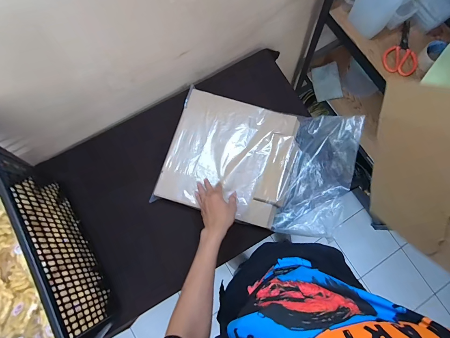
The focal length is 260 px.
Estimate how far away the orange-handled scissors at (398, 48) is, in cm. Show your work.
Edges: (403, 24), (413, 73)
Real span parallel to the image plane ≈ 16.2 cm
Apparent span = √((413 − 403)² + (73 − 24)²) = 50 px
Depth = focal length × real span ÷ apparent span = 260 × 16.2 ÷ 50 = 84.2 cm
